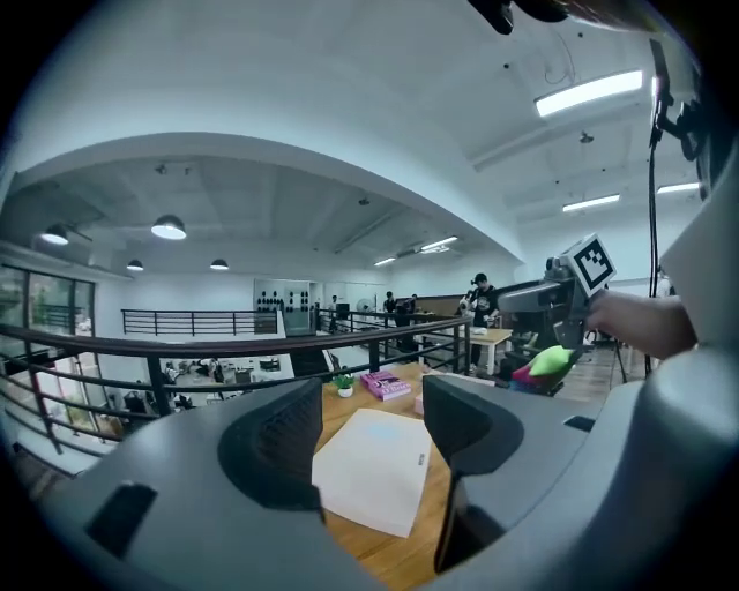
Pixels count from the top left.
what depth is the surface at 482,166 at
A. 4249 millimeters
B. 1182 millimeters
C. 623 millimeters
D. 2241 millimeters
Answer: D
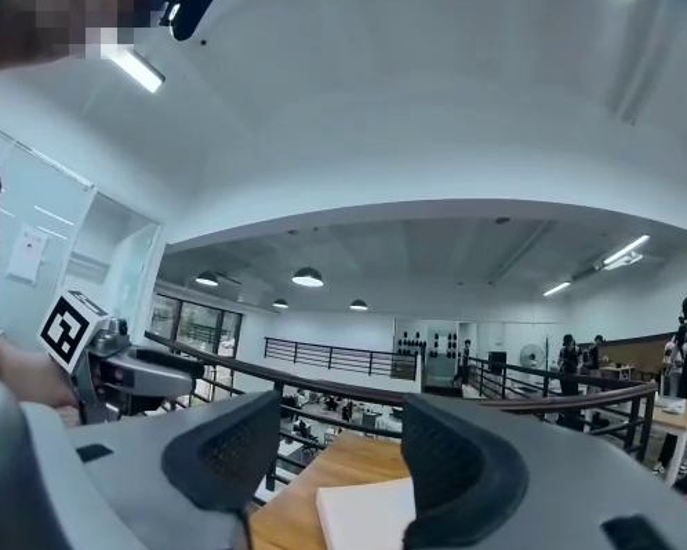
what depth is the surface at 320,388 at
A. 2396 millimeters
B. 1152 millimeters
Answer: B
